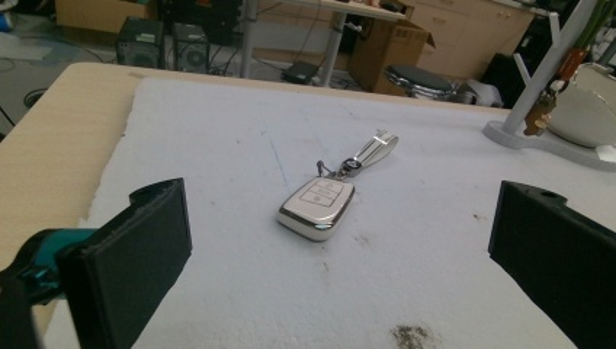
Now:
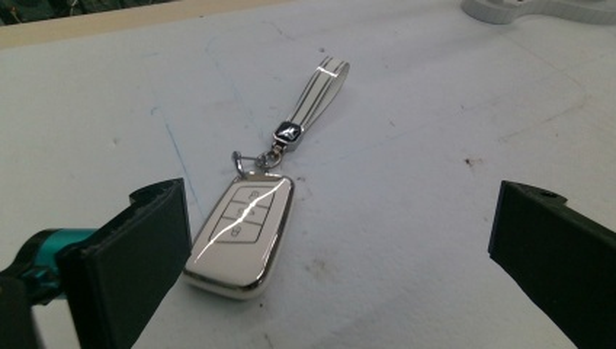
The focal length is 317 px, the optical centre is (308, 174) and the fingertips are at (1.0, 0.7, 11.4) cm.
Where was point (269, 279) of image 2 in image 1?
[333, 231]
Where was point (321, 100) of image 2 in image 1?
[375, 154]
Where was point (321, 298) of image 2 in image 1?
[363, 256]
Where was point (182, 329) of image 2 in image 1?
[271, 244]
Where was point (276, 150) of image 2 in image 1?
[343, 171]
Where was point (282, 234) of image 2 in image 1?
[344, 212]
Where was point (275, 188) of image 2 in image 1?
[343, 185]
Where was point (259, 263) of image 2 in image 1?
[330, 217]
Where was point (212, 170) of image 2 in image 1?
[298, 172]
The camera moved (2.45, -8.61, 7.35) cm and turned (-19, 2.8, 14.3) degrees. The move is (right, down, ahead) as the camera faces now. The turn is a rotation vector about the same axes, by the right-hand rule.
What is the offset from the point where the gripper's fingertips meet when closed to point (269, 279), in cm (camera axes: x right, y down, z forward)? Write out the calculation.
In image 1: (333, 231)
Lens distortion: small
With the camera's turn undone = (333, 231) rotated by (19, -2.8, -14.3) degrees = (318, 120)
Shift in y = 120 − 279 = -159 px
Pixels from centre = 120 − 174 = -54 px
Depth = (focal length × move down − pixels from centre × move ahead) / shift = (317 × (-8.61) − (-54) × 7.35) / (-159) = (-2729.37 − (-396.9)) / (-159) = -2332.47 / (-159) = 14.7 cm
Right of the camera = (x − centre x) × depth / focal length = (269 − 308) × 14.7 / 317 = -1.8 cm
Down from the camera = (y − centre y) × depth / focal length = (279 − 174) × 14.7 / 317 = 4.9 cm
Offset = (right, down, depth) − fingertips = (-1.8, 4.9, 14.7) − (1.0, 0.7, 11.4) = (-2.8, 4.2, 3.3) cm
Between the fingers? no
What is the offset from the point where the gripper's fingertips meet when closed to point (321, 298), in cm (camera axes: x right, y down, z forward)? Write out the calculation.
In image 1: (363, 256)
Lens distortion: small
With the camera's turn undone = (363, 256) rotated by (19, -2.8, -14.3) degrees = (351, 136)
Shift in y = 136 − 298 = -162 px
Pixels from centre = 136 − 174 = -38 px
Depth = (focal length × move down − pixels from centre × move ahead) / shift = (317 × (-8.61) − (-38) × 7.35) / (-162) = (-2729.37 − (-279.3)) / (-162) = -2450.07 / (-162) = 15.1 cm
Right of the camera = (x − centre x) × depth / focal length = (321 − 308) × 15.1 / 317 = 0.6 cm
Down from the camera = (y − centre y) × depth / focal length = (298 − 174) × 15.1 / 317 = 5.9 cm
Offset = (right, down, depth) − fingertips = (0.6, 5.9, 15.1) − (1.0, 0.7, 11.4) = (-0.4, 5.2, 3.7) cm
Between the fingers? no
